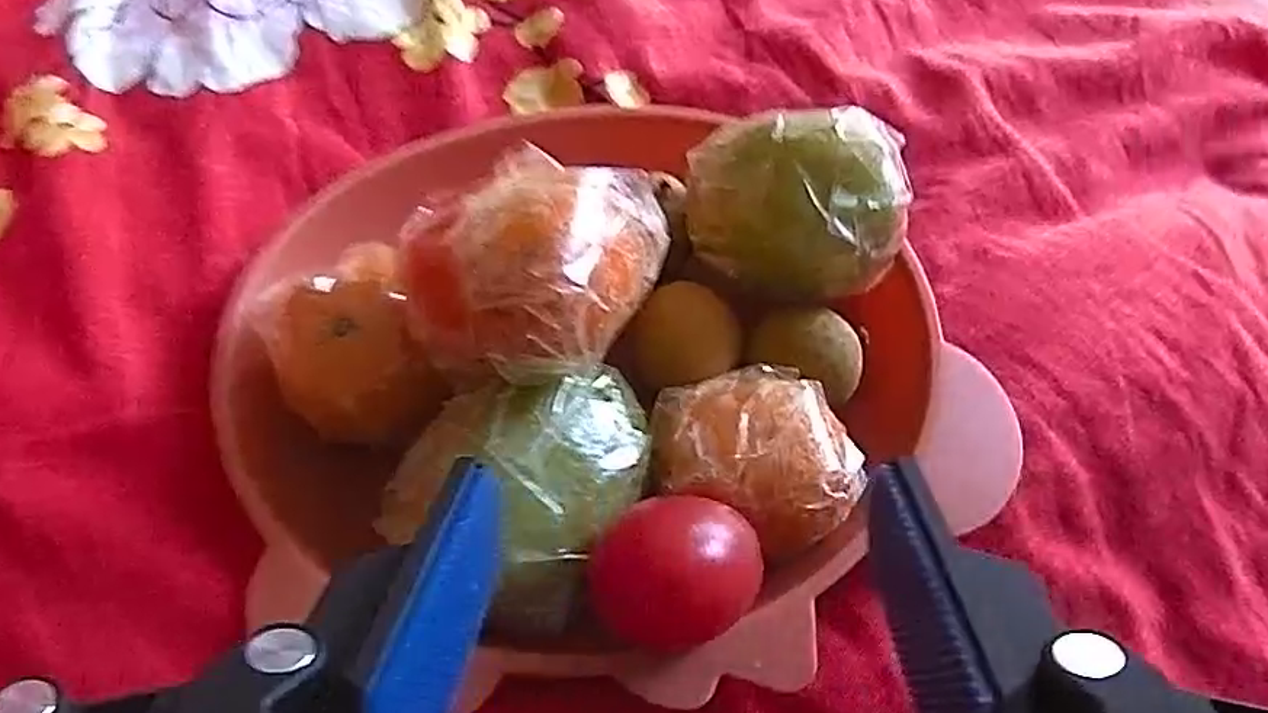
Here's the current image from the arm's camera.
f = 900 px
Do you know how wide the bare red tomato at pixel (676,572) is (centimetres)? Reply in plain English.
=> Maybe 3.0cm.
What's the camera depth reading for the bare red tomato at pixel (676,572) (centimetres)? Reply in plain English.
=> It's about 13.9cm away.
Tell me the distance between the camera and the salmon-pink bowl at pixel (915,340). Report lengths in centimetres. Reply in plain English.
=> Its depth is about 19.0cm.
Depth to the red flowered bedspread at pixel (1045,37), please. Report lengths in centimetres. Reply in plain English.
=> About 29.8cm from the camera.
